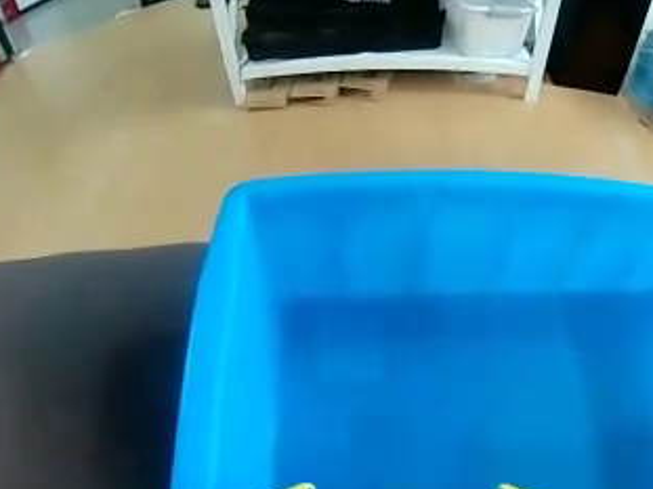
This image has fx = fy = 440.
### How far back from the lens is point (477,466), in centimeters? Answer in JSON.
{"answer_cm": 14.9}

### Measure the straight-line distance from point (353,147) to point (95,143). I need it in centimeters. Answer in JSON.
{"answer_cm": 109.3}

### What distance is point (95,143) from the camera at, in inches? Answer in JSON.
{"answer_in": 64.8}

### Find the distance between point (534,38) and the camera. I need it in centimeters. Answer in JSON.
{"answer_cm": 135.1}

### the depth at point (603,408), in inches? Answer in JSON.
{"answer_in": 6.1}

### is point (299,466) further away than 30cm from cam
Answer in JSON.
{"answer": false}

